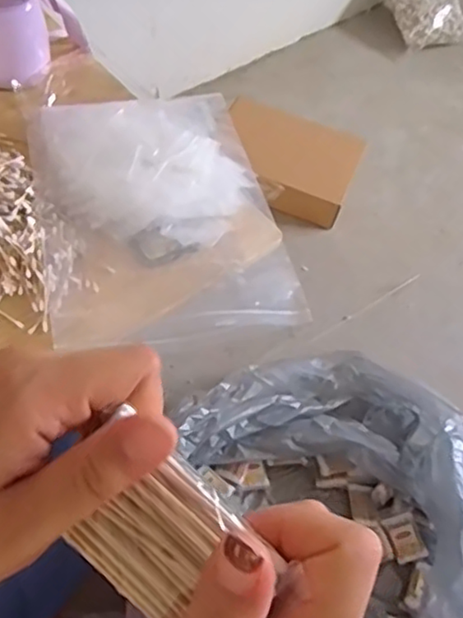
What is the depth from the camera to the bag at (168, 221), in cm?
78.0
